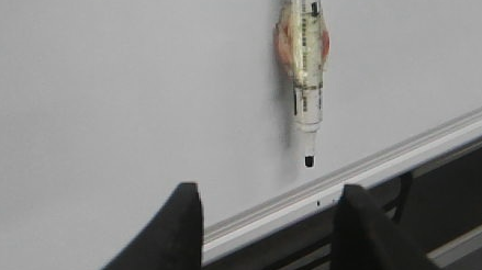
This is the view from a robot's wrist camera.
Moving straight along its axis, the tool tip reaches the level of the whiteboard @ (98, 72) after 15.2 cm.
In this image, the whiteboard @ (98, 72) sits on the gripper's left.
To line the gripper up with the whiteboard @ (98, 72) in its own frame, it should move 8.2 cm left and 2.3 cm down.
